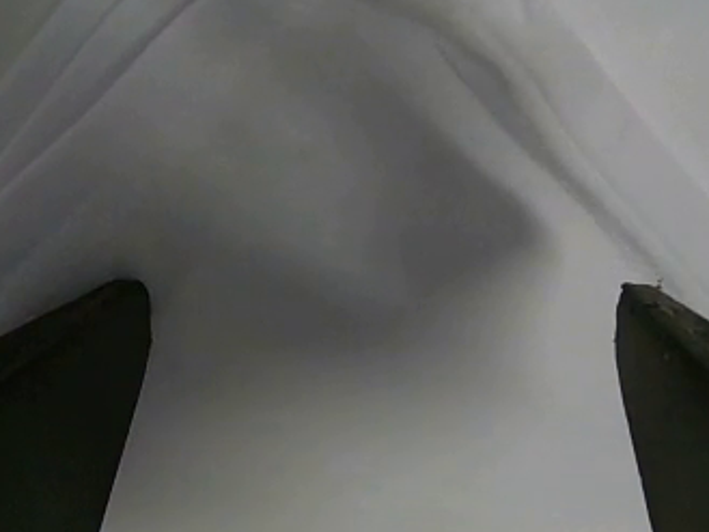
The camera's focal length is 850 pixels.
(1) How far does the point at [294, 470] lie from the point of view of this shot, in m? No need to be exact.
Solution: That's 0.19 metres.
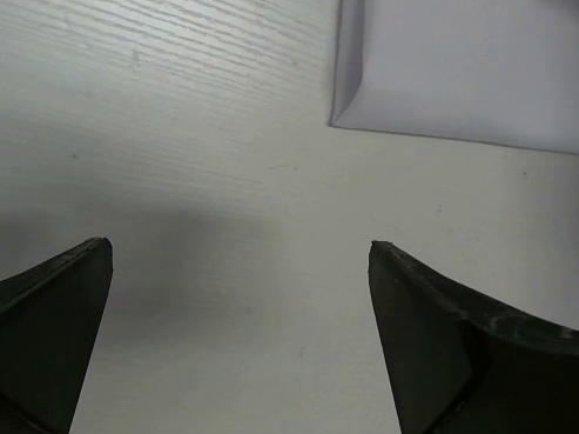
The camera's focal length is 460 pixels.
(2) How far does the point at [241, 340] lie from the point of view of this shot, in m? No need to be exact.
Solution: That's 0.27 metres.
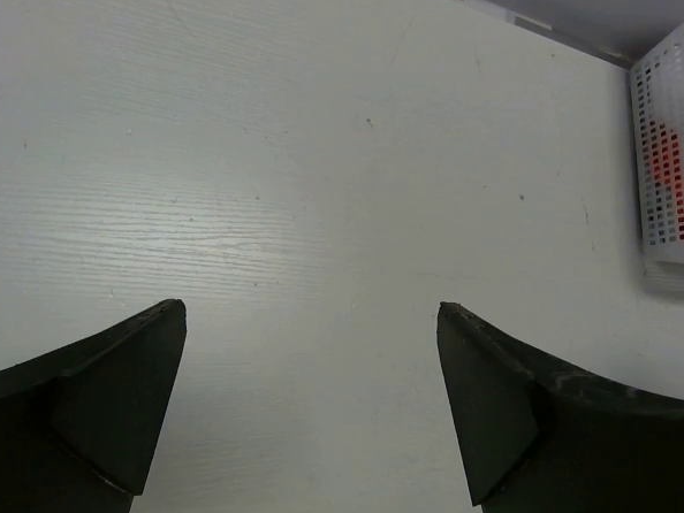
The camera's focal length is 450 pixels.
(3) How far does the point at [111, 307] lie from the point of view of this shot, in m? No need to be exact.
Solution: That's 0.32 metres.
